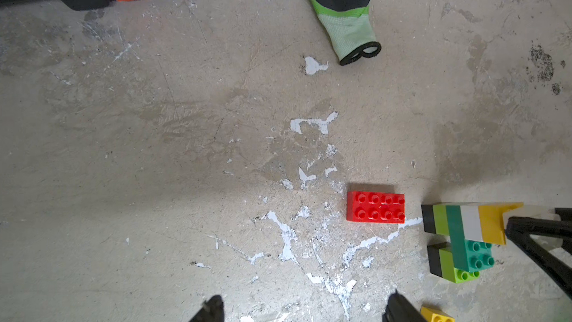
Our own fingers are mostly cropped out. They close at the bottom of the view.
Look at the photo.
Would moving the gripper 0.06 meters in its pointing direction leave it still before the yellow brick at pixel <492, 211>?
yes
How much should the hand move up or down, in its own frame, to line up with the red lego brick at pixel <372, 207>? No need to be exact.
It's 6 centimeters down in the gripper's frame.
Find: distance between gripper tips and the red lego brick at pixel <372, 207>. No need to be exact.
That's about 18 centimeters.
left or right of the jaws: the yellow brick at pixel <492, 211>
For the yellow brick at pixel <492, 211>, it's right.
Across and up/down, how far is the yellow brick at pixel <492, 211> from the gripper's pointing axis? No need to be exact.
It's 16 centimeters right and 3 centimeters down.
